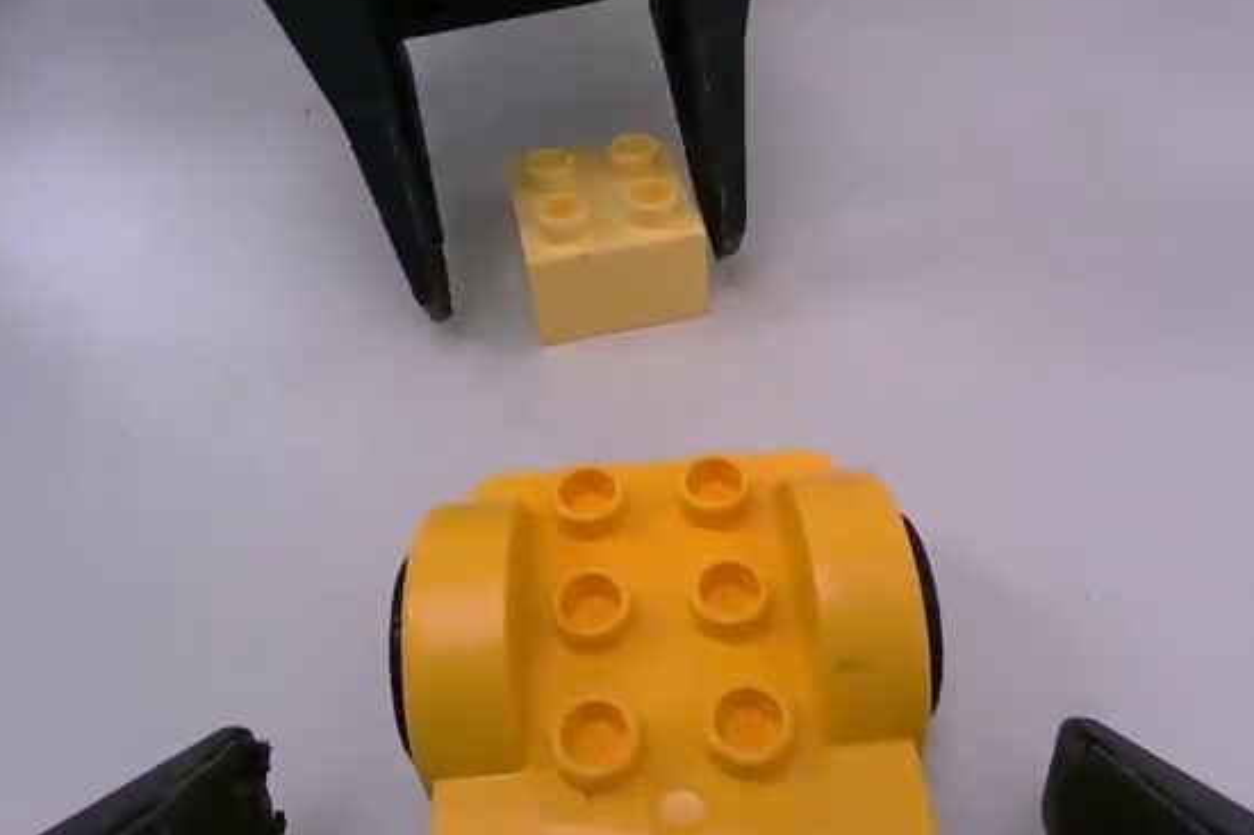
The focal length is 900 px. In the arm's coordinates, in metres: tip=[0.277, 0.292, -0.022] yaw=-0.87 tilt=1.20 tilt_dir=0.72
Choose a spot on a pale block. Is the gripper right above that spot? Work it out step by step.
Pale block: at (611, 242)
Where the gripper would land: (658, 774)
Offset right in the image ≈ -0.008 m
Offset up in the image ≈ 0.093 m
Image right, in the arm's axes = (cos(yaw), sin(yaw)) = (cos(-0.87), sin(-0.87)) = (0.645, -0.764)
Image up, in the arm's axes = (-sin(yaw), cos(yaw)) = (0.764, 0.645)
Move = offset right · image right + offset up · image up = -0.008 · (0.645, -0.764) + 0.093 · (0.764, 0.645) = (0.066, 0.066) m
Goal = tip + move = (0.277, 0.292) + (0.066, 0.066) = (0.343, 0.358) m
Length of the move = √(0.066² + 0.066²) = 0.093 m
Lined up (within 0.02 m)? 0.093 ≥ 0.02, so no
